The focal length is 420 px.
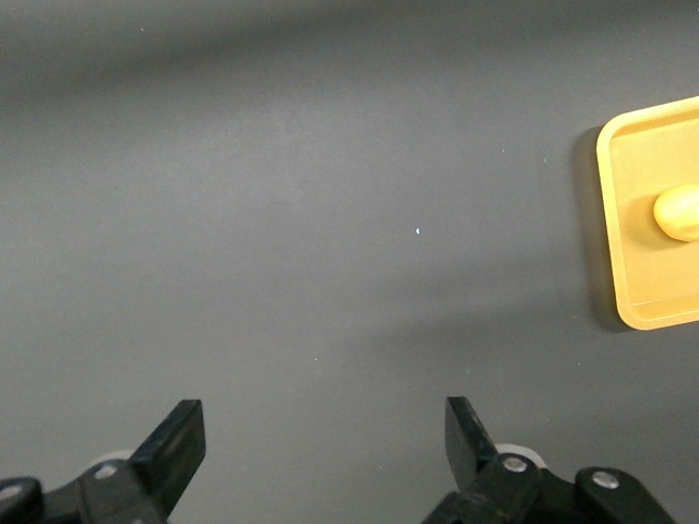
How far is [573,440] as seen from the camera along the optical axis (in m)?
0.576

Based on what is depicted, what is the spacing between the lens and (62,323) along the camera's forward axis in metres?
0.581

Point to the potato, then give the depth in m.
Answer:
[683, 212], 0.483 m

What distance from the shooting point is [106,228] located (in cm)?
55.7

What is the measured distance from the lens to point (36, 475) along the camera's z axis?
0.619 metres

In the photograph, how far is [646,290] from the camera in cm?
53.6

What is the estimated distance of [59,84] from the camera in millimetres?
531

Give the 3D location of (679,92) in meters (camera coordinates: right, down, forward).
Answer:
(0.389, -0.208, 0.500)

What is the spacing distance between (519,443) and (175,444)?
1.864 ft

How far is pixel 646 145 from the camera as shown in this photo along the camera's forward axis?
509 millimetres

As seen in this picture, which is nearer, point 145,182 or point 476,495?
point 476,495

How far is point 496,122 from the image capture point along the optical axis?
20.30 inches

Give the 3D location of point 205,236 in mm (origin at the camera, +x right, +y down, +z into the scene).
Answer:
(-193, -40, 554)

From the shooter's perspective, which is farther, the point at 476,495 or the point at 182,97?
the point at 182,97

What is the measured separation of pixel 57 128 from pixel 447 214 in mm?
512

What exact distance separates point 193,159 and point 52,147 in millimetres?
187

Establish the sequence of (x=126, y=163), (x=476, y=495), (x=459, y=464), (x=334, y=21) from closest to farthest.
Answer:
(x=476, y=495)
(x=459, y=464)
(x=334, y=21)
(x=126, y=163)

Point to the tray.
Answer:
(623,240)

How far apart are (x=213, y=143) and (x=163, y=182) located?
0.084 m
